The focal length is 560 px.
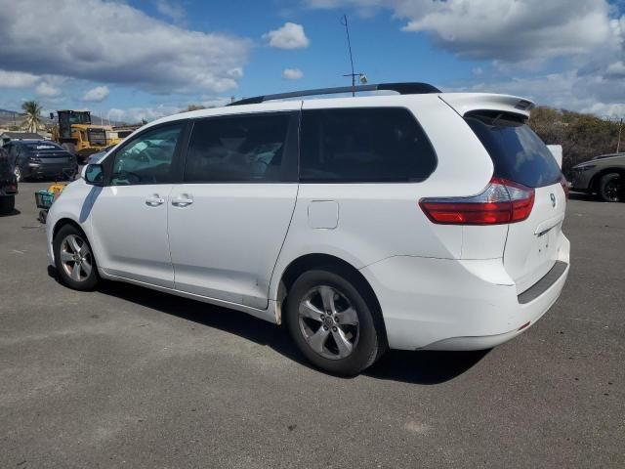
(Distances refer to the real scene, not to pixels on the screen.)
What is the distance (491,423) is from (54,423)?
2.48m

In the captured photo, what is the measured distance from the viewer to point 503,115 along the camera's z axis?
3588 mm

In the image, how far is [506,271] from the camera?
3.18 metres

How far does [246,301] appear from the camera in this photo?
4094mm

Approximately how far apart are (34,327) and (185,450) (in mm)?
2488

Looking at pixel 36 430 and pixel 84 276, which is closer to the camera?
pixel 36 430

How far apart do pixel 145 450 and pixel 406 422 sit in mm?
1434

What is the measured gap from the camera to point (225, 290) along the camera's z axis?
422 centimetres

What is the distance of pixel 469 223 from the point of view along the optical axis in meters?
3.07

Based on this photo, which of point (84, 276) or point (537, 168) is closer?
point (537, 168)

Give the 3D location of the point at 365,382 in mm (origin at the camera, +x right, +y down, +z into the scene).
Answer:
(350, 972, 3648)

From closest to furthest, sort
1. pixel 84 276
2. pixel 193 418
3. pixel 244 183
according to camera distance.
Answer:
1. pixel 193 418
2. pixel 244 183
3. pixel 84 276

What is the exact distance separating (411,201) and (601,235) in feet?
21.8

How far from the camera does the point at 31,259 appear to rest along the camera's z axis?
7340 millimetres

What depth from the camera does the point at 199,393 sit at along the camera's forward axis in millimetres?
3512

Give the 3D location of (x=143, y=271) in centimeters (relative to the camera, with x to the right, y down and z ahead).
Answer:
(-149, 32, 488)

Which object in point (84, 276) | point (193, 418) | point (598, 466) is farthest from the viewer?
point (84, 276)

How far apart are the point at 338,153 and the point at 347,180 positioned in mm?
215

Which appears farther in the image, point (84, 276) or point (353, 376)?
point (84, 276)

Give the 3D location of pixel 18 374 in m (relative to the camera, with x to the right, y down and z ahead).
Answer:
(-2.01, 0.96, 3.79)

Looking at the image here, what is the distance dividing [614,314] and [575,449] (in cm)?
244

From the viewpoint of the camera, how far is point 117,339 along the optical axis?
14.5 feet

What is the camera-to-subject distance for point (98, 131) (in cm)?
3153
